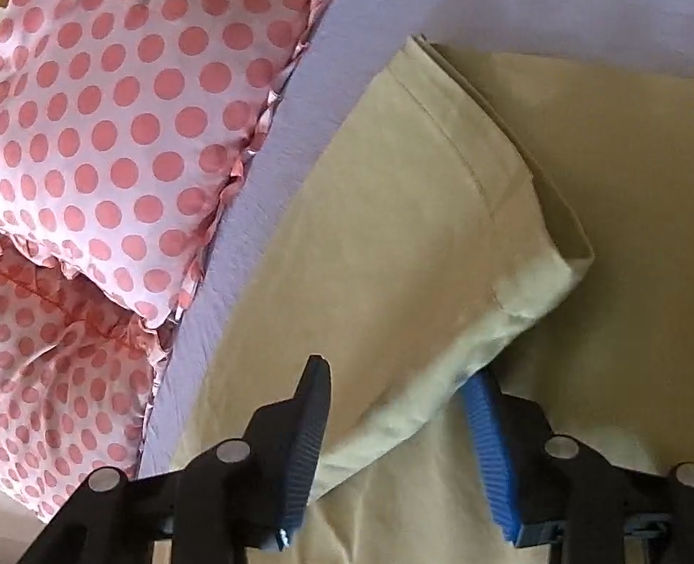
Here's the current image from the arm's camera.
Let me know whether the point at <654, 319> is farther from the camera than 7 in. No.
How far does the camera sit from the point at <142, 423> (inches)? 19.6 in.
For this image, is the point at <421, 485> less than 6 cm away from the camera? No.
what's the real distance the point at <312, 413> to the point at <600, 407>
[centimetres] 6.7 cm.
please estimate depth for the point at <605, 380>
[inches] 3.5 in.
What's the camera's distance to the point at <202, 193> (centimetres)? 39.6 cm.
